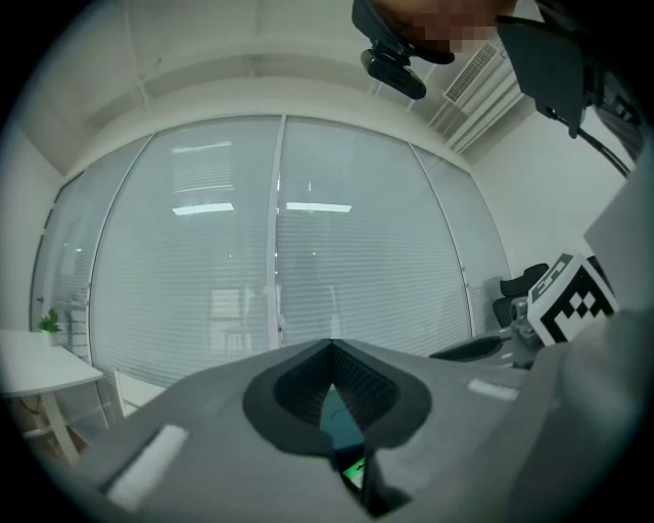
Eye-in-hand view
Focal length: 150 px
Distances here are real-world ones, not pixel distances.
* **Euclidean distance the spot at pixel (317, 119) to the spot at pixel (323, 295):** 1.190 metres
* **the spot at pixel (409, 127) depth beyond the spot at pixel (384, 152):** 0.294 metres
* **range to the spot at pixel (333, 228):** 0.640 metres
* **proximity winner the spot at pixel (435, 336) vs the spot at pixel (375, 139):** the spot at pixel (435, 336)
* **dist the spot at pixel (375, 139) to the spot at pixel (333, 228):** 0.896 metres
* **far object the spot at pixel (317, 119) vs the spot at pixel (323, 295):** the spot at pixel (317, 119)
